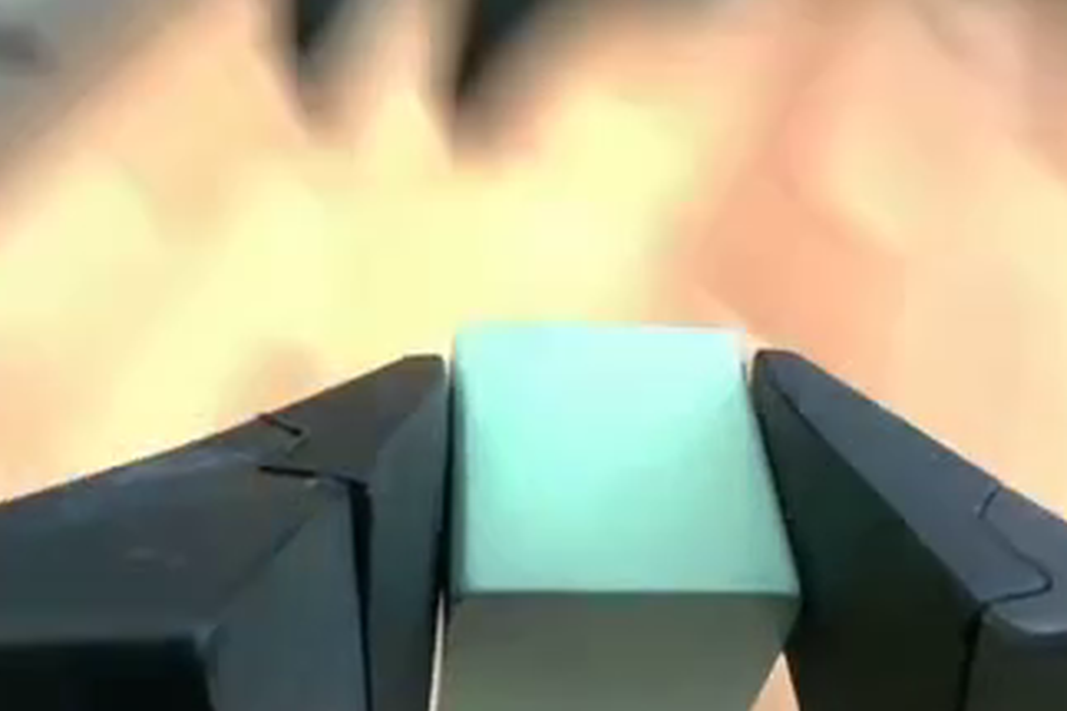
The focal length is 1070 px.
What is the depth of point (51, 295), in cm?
45.1
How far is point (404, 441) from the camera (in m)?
0.08
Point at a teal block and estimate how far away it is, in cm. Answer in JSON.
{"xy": [625, 577], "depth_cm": 8.6}
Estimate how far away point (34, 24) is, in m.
2.07
